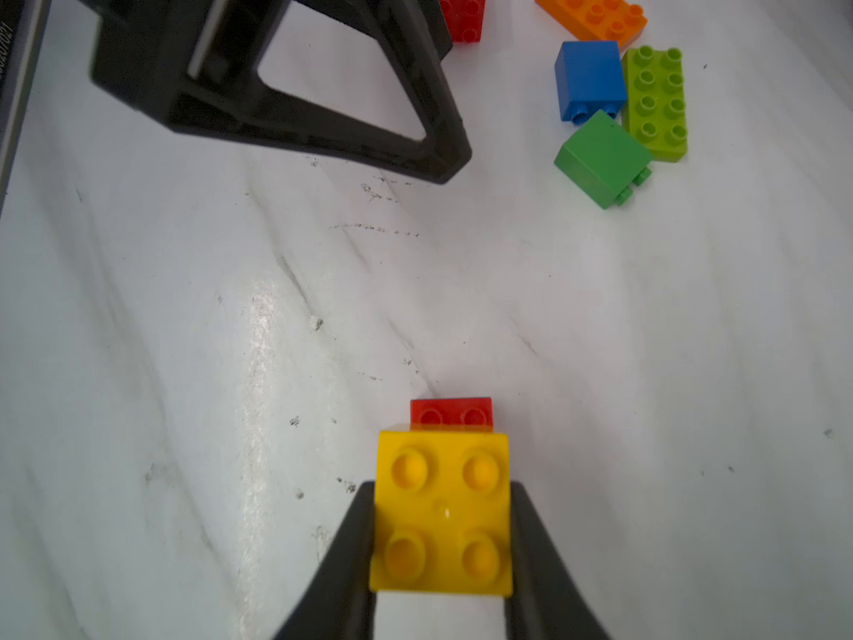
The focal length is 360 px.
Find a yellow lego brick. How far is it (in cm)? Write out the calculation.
Location: (441, 548)
Endpoints: (374, 509), (509, 515)
Size in the image = √((509 - 374)² + (515 - 509)²) = 135 px
Real size ≈ 3.0 cm
Depth = focal length · real size / size in the image = 360 · 3.0 / 135 = 8.0 cm
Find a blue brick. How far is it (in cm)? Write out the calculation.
Location: (587, 68)
Endpoints: (585, 41), (594, 112)
Size in the image = √((594 - 585)² + (112 - 41)²) = 72 px
Real size ≈ 3.9 cm
Depth = focal length · real size / size in the image = 360 · 3.9 / 72 = 19.5 cm
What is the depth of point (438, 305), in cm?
18.5
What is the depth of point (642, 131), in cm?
19.3
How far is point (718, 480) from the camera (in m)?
0.167
